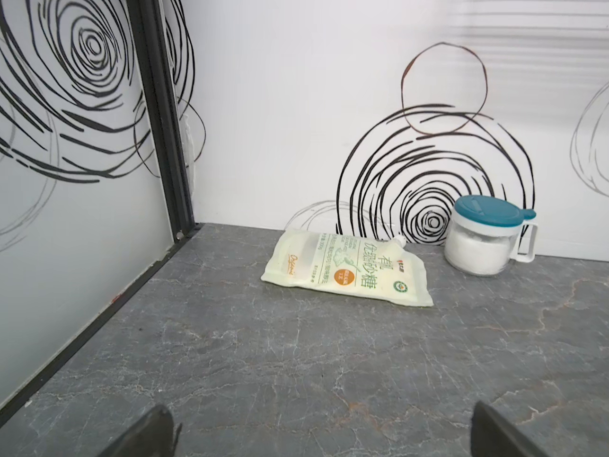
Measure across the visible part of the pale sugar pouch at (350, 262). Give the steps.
Actual size ≈ 20.4 cm
Endpoints: (274, 250), (426, 275)
Size in the image = √((426 - 274)² + (275 - 250)²) = 154 px
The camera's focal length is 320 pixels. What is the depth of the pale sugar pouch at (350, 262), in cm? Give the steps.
Depth = focal length · actual size / size in the image = 320 · 20.4 / 154 = 42.4 cm
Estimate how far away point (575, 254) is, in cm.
52.5
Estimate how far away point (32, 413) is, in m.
0.246
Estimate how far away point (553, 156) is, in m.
0.478
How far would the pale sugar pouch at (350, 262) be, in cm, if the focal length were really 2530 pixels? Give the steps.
Depth = focal length · actual size / size in the image = 2530 · 20.4 / 154 = 335.1 cm
